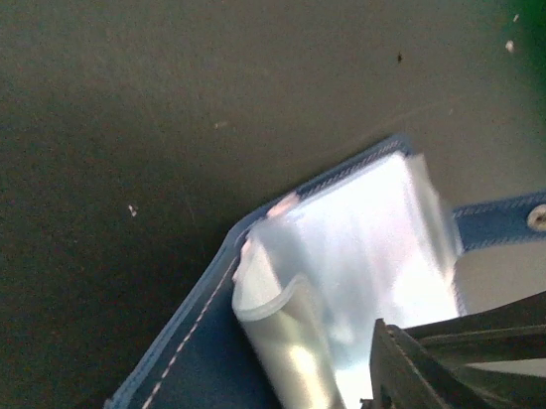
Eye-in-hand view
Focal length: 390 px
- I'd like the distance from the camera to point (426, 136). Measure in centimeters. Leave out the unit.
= 16.8
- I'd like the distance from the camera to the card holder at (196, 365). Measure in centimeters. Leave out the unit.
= 8.7
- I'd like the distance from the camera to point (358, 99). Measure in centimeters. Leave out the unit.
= 14.8
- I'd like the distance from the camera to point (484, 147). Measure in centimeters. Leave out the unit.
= 19.1
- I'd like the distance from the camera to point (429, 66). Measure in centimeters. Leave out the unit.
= 16.9
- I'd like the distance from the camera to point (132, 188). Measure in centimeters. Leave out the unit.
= 10.6
